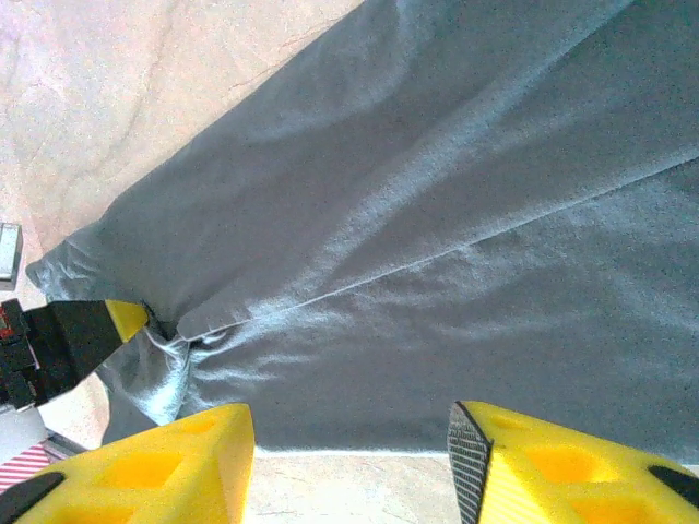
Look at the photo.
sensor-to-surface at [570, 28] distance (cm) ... 15.4
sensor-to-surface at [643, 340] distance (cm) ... 17.4
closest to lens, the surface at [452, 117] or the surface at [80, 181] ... surface at [452, 117]
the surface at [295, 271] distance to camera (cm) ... 26.4
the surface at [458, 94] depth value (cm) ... 18.1
